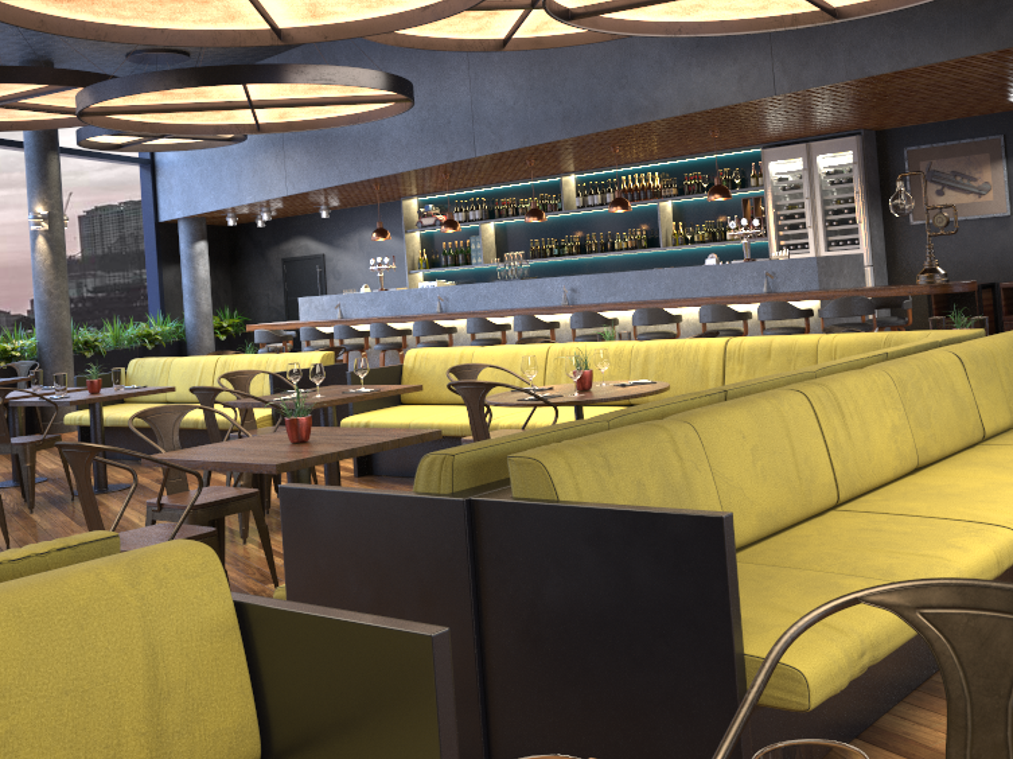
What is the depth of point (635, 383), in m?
6.604
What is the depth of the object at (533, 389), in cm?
672.4
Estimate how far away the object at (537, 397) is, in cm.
625.2
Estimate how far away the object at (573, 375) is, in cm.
625.6
